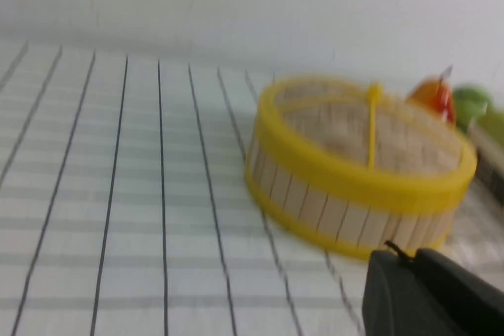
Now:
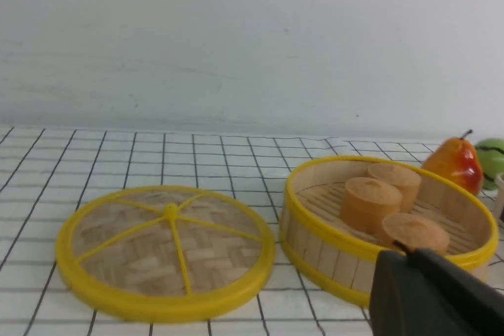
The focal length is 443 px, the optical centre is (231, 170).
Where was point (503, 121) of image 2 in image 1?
[476, 74]
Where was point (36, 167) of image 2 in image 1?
out of view
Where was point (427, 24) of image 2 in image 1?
out of view
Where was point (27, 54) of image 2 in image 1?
out of view
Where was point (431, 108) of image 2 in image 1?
[408, 54]
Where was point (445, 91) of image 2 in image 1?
[424, 37]
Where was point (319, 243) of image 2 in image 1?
[288, 176]
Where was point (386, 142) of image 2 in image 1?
hidden
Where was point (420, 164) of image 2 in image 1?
hidden
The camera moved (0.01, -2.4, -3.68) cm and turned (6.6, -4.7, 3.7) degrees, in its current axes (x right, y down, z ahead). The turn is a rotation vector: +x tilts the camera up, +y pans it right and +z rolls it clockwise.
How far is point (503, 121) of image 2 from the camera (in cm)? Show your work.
In image 1: (476, 74)
Lens distortion: small
Corrected for the turn = (476, 74) rotated by (-6.6, 4.7, -3.7) degrees = (515, 106)
Shift in y = 106 - 121 = -15 px
Pixels from centre = 106 - 170 = -64 px
Depth = (focal length × move down - pixels from centre × move ahead) / shift = (443 × (-2.4) - (-64) × (-3.68)) / (-15) = (-1063.2 - 235.52) / (-15) = -1298.72 / (-15) = 86.6 cm
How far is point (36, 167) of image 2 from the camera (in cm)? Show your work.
In image 1: out of view, so can't triangulate
Depth ≈ 61.2 cm
